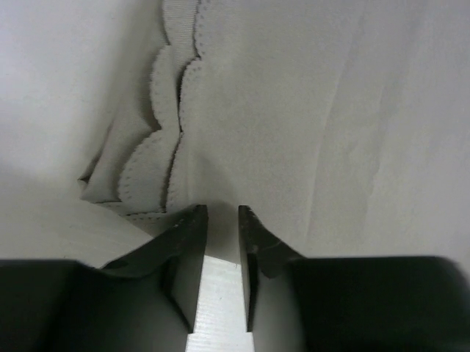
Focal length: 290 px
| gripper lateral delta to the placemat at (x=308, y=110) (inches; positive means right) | 2.0 |
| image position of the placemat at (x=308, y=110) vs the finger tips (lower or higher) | higher |
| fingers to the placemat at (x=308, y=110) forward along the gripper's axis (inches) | 2.6 |
